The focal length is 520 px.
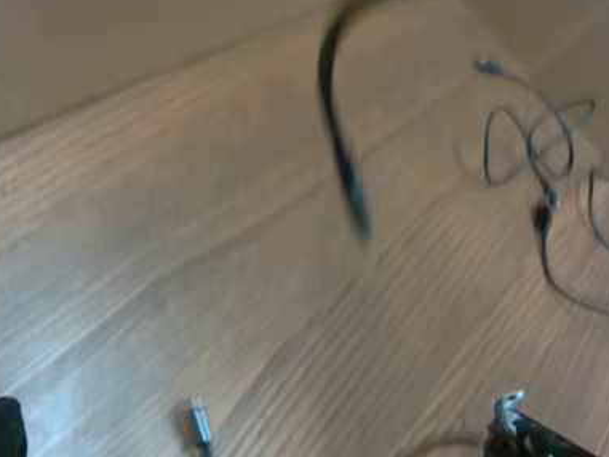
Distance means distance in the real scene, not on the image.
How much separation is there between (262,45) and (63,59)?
0.796ft

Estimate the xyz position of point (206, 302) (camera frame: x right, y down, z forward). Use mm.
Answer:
(-76, 58, 396)

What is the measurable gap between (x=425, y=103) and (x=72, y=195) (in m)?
0.43

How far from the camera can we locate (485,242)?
1.905ft

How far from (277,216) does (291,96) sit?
0.15m

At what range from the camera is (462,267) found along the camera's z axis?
547 millimetres

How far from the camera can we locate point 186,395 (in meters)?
0.36

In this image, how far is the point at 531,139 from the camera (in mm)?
717

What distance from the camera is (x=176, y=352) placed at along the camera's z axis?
36.9 centimetres

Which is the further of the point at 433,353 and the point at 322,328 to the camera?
the point at 433,353

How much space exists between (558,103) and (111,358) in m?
0.72

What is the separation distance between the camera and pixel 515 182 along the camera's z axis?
65.6cm

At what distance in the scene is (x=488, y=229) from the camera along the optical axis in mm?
593

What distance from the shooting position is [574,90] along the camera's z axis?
76.7 cm

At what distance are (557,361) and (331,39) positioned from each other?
42.9cm

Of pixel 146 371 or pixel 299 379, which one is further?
pixel 299 379

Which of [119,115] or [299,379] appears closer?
[299,379]

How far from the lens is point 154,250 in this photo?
0.40 m

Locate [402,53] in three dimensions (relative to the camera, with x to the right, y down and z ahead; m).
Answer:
(0.119, -0.217, 0.665)

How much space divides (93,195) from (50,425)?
0.559 ft

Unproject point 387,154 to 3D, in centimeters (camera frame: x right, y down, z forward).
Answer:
(8.7, -7.9, 56.9)

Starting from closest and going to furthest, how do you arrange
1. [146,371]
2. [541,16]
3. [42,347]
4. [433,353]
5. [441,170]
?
1. [42,347]
2. [146,371]
3. [433,353]
4. [441,170]
5. [541,16]

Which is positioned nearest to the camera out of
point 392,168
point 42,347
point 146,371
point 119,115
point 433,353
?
point 42,347
